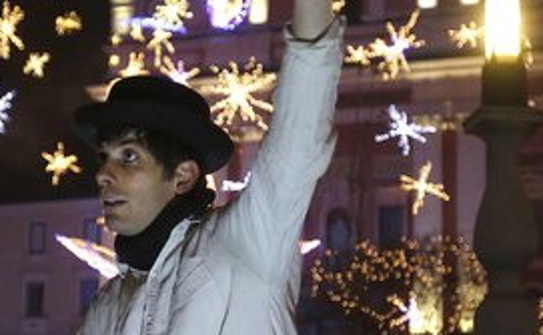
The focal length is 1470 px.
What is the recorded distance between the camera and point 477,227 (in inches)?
382

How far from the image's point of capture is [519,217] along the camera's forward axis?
31.5 feet

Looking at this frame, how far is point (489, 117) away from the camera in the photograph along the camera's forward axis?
9.55m

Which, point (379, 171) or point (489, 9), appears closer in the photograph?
point (489, 9)

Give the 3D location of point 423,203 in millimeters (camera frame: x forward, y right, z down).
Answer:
(39704, 4060, 968)

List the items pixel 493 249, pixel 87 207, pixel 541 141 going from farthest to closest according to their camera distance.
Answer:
pixel 87 207, pixel 541 141, pixel 493 249

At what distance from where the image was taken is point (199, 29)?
42.7 metres

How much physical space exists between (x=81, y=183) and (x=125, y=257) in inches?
2109

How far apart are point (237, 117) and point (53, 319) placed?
1868 centimetres

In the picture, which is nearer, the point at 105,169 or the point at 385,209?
the point at 105,169

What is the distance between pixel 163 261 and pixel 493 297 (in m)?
6.60

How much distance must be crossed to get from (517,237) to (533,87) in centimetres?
3088

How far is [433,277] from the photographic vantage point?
121ft

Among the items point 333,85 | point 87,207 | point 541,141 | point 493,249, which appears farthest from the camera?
point 87,207

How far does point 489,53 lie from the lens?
9.93 meters

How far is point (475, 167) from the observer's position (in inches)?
1557

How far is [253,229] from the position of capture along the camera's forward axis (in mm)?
2997

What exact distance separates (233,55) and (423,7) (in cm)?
544

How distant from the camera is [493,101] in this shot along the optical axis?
973 centimetres

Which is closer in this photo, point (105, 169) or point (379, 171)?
point (105, 169)

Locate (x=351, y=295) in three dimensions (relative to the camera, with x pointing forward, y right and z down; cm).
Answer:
(3658, 198, 317)

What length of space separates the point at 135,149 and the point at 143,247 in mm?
239

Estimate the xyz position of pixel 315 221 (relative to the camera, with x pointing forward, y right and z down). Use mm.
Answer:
(40523, 1204, 1484)
